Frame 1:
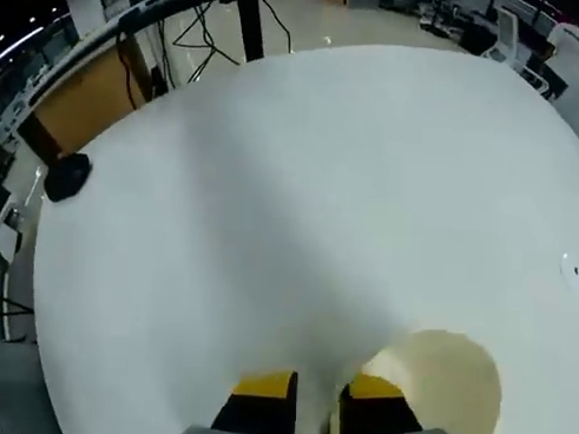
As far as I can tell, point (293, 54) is thirteen inches from the camera.
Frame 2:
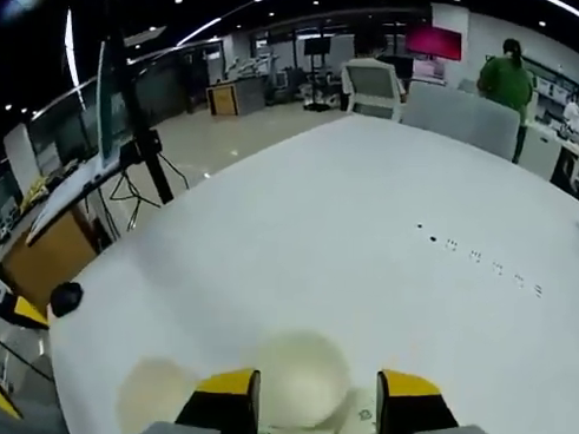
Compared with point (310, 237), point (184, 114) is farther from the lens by two hundred inches.
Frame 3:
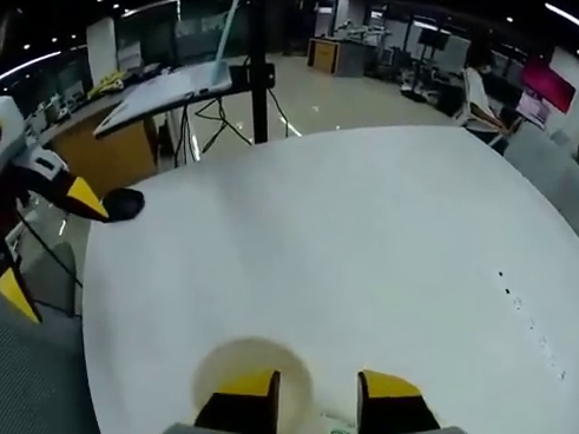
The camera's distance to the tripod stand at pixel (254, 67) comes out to nineteen inches.
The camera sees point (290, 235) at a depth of thirteen inches.
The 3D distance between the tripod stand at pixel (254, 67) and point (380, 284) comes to twenty inches.
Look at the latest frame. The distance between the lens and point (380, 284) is eleven inches.
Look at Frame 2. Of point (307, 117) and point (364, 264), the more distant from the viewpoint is point (307, 117).
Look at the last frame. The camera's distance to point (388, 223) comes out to fourteen inches.
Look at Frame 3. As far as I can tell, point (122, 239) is thirteen inches from the camera.
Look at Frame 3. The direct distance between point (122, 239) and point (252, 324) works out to ten inches.
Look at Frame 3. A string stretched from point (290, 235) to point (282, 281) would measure three inches.
